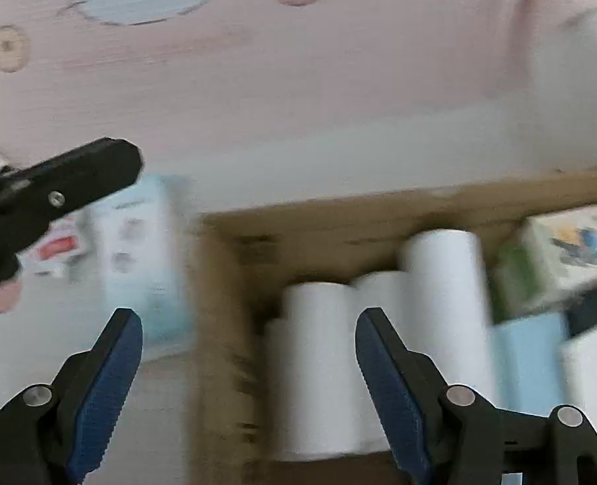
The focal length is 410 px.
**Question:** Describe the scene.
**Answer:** An open container holds several upright pale rolls or tubes, with small packages at its right side. Another package and a small red-and-white item lie outside it on the left, on a pale surface with pink areas. Dark gripper parts reach in from the left and bottom edges.

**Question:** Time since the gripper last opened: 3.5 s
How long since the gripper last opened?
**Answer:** 3.5 s

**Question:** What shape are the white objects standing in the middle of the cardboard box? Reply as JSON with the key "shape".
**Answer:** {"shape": "cylinder"}

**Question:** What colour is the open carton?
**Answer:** Brown

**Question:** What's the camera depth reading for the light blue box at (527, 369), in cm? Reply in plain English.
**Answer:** Approximately 21.3 centimetres.

